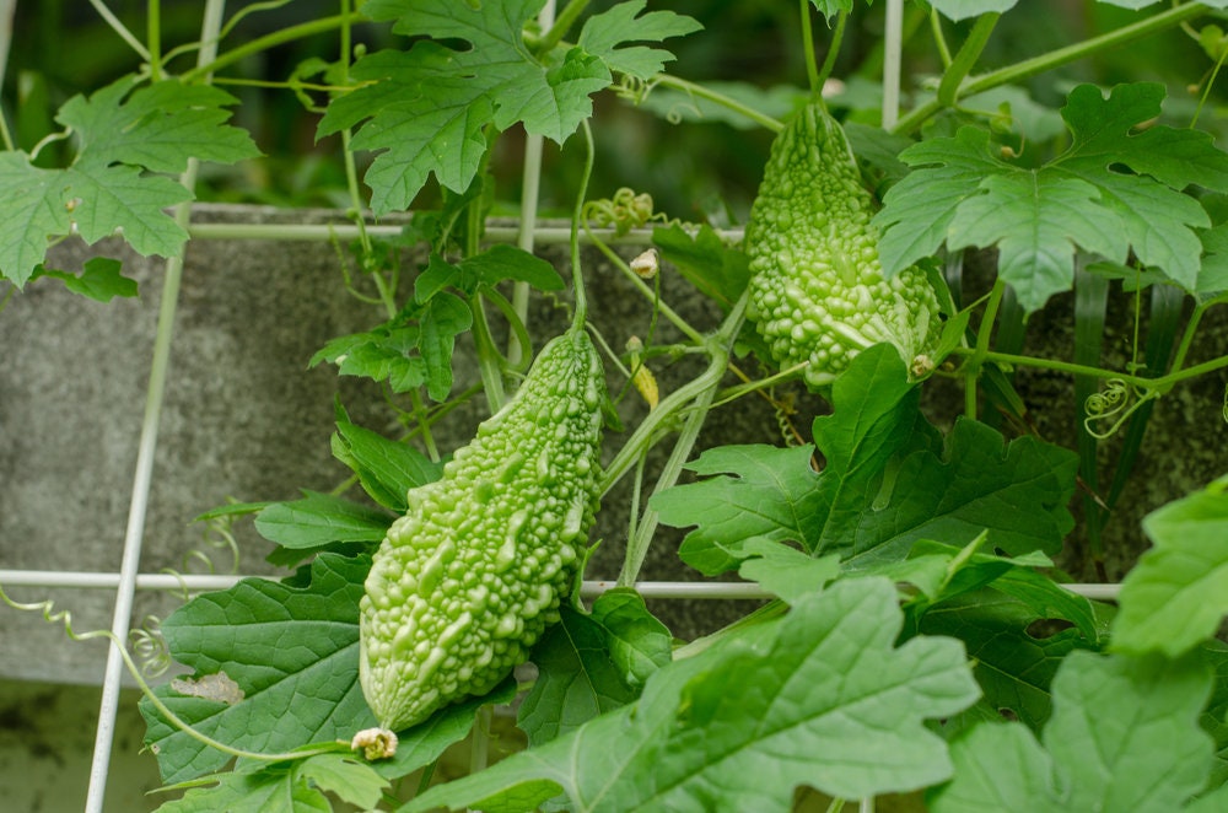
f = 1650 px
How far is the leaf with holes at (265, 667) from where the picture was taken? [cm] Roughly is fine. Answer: That's 47 cm.
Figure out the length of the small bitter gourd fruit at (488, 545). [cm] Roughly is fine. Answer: My estimate is 12 cm.
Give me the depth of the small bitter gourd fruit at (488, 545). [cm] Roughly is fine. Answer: Close to 45 cm.
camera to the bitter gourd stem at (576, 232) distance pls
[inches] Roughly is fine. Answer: The bitter gourd stem at (576, 232) sits about 20 in away.
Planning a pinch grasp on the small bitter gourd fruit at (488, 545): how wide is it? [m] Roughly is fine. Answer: I'd put it at 0.05 m.
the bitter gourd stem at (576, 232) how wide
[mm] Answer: Best guess: 2 mm.
